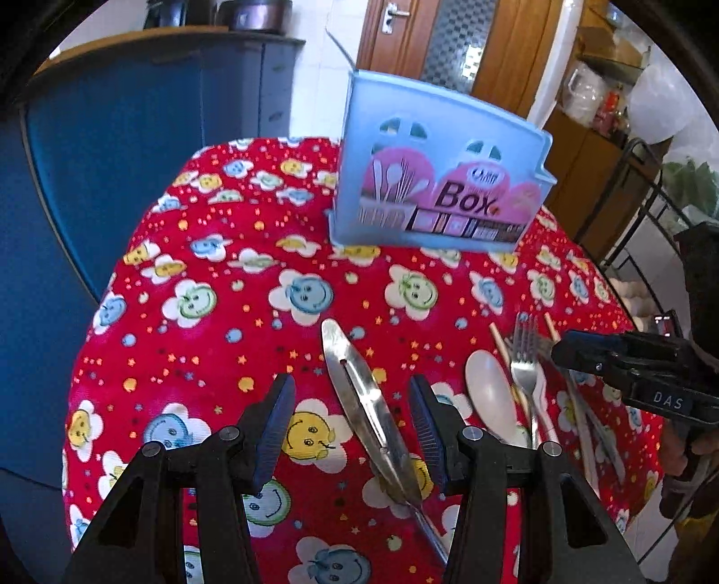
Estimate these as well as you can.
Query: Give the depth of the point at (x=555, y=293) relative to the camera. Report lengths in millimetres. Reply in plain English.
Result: The camera sees the point at (x=555, y=293) at a depth of 227 mm.
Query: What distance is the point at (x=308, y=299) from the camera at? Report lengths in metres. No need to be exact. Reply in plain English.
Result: The distance between the lens and the point at (x=308, y=299) is 0.17 m.
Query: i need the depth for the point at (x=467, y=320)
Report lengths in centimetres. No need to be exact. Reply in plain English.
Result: The point at (x=467, y=320) appears at a camera distance of 19 cm.
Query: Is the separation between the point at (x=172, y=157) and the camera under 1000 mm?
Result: yes
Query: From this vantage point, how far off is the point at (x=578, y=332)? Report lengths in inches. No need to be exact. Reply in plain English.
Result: The distance between the lens and the point at (x=578, y=332) is 6 in.
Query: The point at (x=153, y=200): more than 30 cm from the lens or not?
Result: yes
